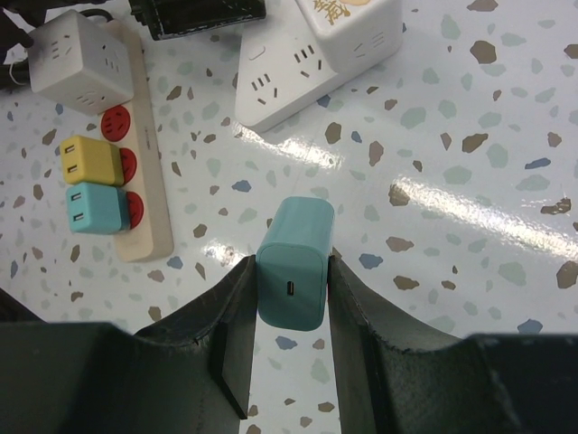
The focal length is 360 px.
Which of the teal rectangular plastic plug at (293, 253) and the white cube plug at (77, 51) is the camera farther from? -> The white cube plug
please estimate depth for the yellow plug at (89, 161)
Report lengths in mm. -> ~305 mm
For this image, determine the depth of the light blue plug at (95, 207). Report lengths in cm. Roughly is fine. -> ~30 cm
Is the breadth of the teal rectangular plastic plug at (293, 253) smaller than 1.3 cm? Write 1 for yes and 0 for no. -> 0
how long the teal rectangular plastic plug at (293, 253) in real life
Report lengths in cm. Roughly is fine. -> ~6 cm
